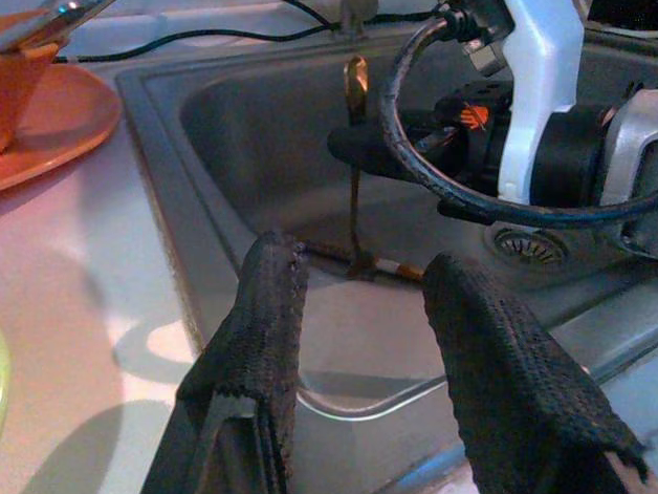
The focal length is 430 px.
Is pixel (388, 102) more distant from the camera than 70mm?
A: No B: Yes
B
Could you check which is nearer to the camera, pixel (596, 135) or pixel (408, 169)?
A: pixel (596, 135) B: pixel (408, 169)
B
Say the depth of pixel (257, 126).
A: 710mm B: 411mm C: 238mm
B
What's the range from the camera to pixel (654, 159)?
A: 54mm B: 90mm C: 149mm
C
